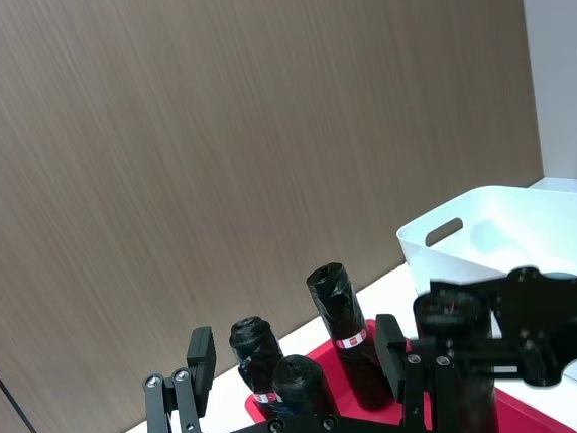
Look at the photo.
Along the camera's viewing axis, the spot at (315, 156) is 59.4 centimetres out.
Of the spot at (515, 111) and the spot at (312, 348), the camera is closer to the spot at (312, 348).
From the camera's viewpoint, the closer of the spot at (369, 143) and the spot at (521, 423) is the spot at (521, 423).
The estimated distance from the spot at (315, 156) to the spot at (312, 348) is 28.0 centimetres.
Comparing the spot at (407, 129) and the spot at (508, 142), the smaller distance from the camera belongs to the spot at (407, 129).
